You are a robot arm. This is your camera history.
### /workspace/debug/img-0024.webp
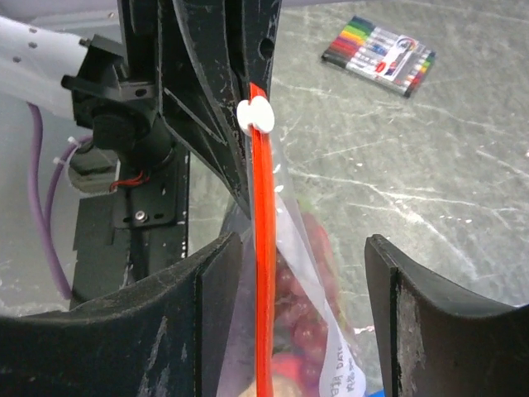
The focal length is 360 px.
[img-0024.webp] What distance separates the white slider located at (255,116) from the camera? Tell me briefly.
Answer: 152 mm, roughly.
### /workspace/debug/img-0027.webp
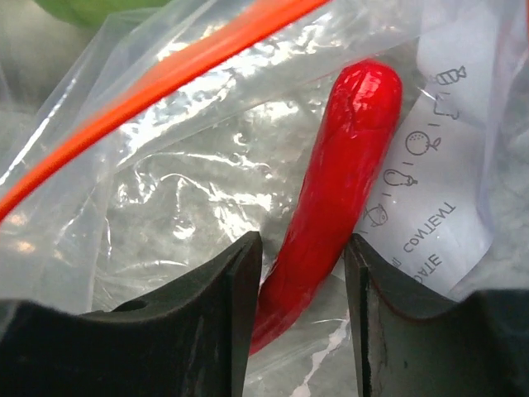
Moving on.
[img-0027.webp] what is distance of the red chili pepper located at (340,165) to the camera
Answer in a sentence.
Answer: It's roughly 122 mm from the lens.
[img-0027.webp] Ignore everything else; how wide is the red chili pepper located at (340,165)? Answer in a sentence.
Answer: It measures about 22 mm.
